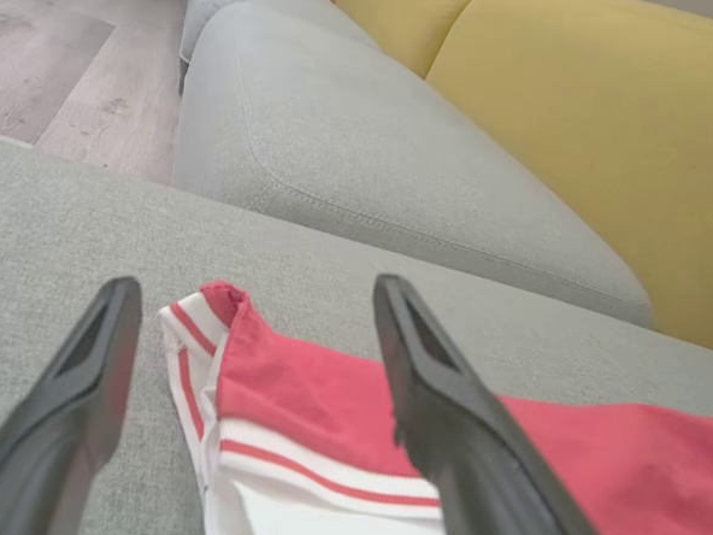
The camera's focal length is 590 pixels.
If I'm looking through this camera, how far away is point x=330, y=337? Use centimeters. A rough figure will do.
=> ~28 cm
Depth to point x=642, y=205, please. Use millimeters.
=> ~899 mm
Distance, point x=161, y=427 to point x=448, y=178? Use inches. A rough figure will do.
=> ~23 in
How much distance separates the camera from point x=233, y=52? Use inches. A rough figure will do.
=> ~38 in
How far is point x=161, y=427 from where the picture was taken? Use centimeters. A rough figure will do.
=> ~19 cm
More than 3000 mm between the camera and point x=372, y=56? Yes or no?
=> no
